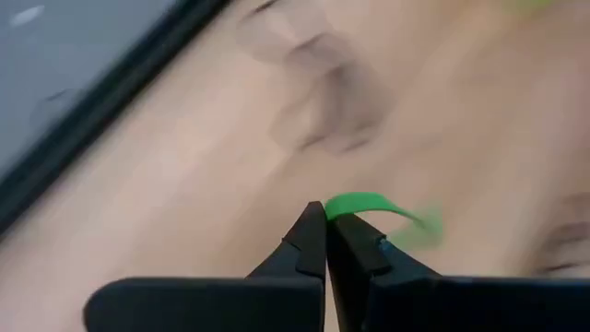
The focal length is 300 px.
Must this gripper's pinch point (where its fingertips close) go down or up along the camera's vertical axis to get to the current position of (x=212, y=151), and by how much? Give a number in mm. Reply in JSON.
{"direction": "up", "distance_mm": 31}

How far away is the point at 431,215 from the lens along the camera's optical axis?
0.229 meters

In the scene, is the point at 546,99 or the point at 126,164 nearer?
the point at 126,164

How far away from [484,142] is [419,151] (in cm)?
5.8

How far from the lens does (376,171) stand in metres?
0.228

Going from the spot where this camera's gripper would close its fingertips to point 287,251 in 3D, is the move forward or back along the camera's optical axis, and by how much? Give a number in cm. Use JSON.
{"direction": "back", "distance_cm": 4.0}

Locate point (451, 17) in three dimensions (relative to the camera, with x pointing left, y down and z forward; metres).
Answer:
(-0.133, -0.131, 0.256)

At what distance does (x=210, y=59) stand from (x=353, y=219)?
7.26 inches

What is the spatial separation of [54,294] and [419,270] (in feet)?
0.761

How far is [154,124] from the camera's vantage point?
8.37 inches

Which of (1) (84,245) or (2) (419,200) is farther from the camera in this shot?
(2) (419,200)

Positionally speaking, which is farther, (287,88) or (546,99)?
(546,99)

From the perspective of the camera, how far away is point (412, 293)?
43 millimetres

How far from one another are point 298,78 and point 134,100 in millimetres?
121

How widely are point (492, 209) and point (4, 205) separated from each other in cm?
34.4

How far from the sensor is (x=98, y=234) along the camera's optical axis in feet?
0.652

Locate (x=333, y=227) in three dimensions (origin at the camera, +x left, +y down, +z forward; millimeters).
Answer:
(-10, 17, 87)

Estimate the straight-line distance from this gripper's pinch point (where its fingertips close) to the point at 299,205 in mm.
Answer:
109

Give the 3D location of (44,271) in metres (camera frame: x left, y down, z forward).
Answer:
(0.164, 0.067, 0.192)

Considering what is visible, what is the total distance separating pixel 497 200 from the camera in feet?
0.780

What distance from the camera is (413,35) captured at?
0.249 metres

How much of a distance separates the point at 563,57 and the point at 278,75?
0.257 metres

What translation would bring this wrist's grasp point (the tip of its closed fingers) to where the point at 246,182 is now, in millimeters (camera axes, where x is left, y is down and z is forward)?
(47, -10, 106)

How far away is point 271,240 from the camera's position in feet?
0.696

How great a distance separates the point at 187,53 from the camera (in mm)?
222
